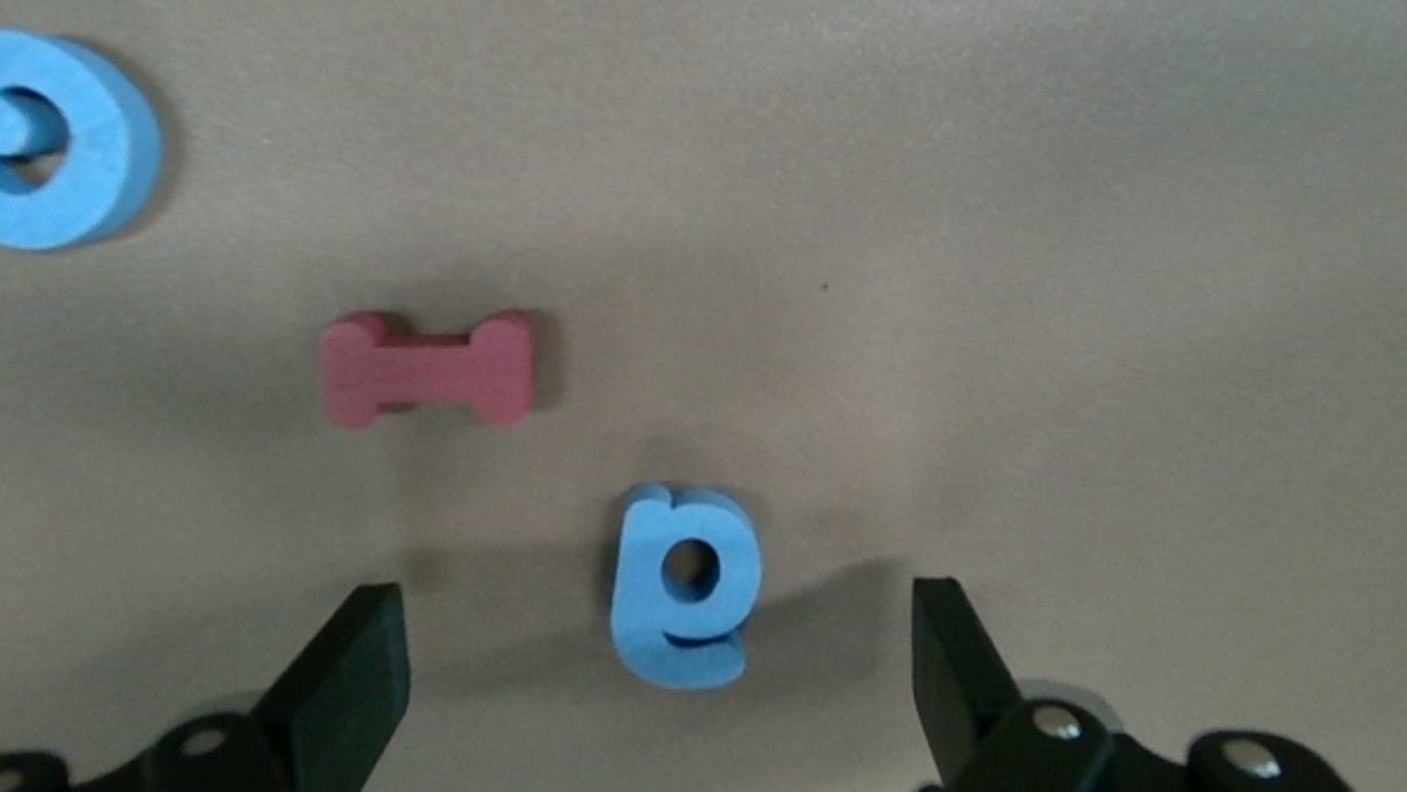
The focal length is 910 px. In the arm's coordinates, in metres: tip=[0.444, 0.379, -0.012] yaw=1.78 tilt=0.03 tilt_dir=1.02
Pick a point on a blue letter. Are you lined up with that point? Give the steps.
Blue letter: at (688, 587)
Spot straight below the gripper: (658, 601)
Error right in the image ≈ 0.005 m
Error up in the image ≈ 0.006 m
Image right, in the arm's axes = (cos(yaw), sin(yaw)) = (cos(1.78), sin(1.78)) = (-0.208, 0.978)
Image up, in the arm's axes = (-sin(yaw), cos(yaw)) = (-0.978, -0.208)
Move = error right · image right + error up · image up = 0.005 · (-0.208, 0.978) + 0.006 · (-0.978, -0.208) = (-0.007, 0.004) m
Goal = tip + move = (0.444, 0.379) + (-0.007, 0.004) = (0.437, 0.383) m
Length of the move = √((-0.007)² + 0.004²) = 0.008 m
Lined up (within 0.02 m)? 0.008 < 0.02, so yes
